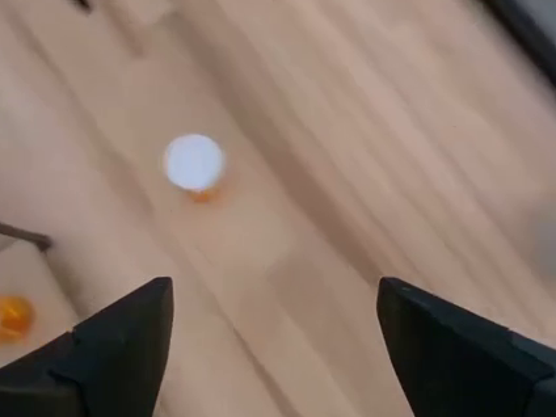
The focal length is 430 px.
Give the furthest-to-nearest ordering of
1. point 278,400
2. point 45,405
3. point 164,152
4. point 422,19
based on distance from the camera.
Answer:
point 422,19 → point 164,152 → point 278,400 → point 45,405

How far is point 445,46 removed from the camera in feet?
1.467

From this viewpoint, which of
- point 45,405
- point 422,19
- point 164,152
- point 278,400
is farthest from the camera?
point 422,19

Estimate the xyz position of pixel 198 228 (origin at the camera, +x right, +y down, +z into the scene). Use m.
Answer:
(-0.074, 0.019, 0.388)

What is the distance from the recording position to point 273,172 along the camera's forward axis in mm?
406

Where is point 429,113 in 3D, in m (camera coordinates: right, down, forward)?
(0.147, -0.093, 0.432)

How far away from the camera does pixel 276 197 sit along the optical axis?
1.318 ft

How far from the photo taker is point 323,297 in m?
0.389

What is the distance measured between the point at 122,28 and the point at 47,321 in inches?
11.38

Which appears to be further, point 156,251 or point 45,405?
point 156,251

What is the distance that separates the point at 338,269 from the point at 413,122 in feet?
0.533

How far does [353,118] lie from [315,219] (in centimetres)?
10.7

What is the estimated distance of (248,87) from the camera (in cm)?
41.9

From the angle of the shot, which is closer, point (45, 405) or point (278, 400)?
point (45, 405)

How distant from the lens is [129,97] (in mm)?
405

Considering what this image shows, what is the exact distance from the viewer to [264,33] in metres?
0.431

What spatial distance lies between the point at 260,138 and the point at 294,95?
0.183 feet

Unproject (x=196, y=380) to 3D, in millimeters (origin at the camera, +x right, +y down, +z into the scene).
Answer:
(-72, 151, 364)

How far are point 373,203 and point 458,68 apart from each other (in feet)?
0.544

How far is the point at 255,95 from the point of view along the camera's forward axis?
1.372 feet

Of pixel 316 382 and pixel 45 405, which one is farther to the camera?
pixel 316 382

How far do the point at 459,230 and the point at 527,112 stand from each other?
14.1cm

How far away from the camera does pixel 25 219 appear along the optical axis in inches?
14.68
